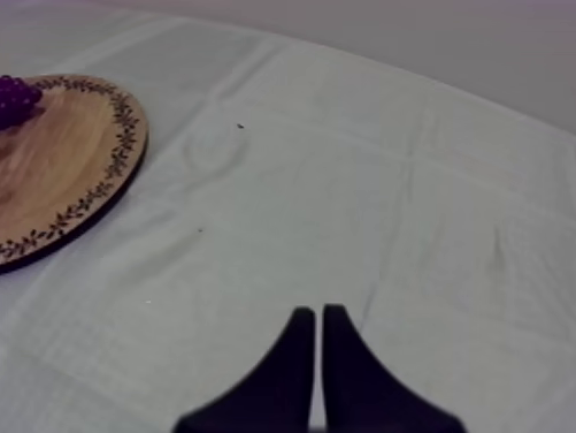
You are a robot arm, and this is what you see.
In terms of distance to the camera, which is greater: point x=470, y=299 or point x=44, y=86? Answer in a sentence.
I'd go with point x=44, y=86.
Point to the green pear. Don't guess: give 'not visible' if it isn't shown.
not visible
